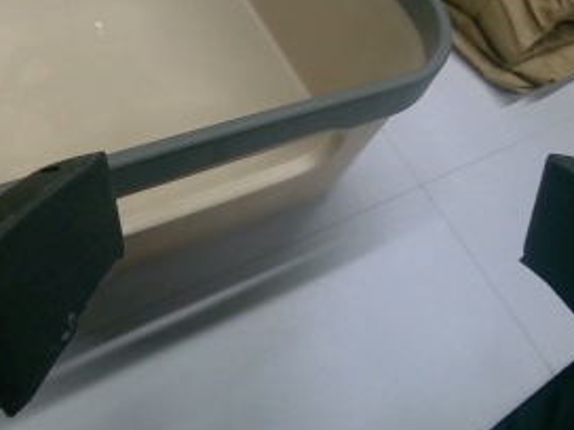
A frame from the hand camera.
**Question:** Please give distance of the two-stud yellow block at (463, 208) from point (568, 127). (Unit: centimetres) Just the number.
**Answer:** Two-stud yellow block not visible.

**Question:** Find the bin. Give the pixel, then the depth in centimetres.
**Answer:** (159, 89), 22.5cm

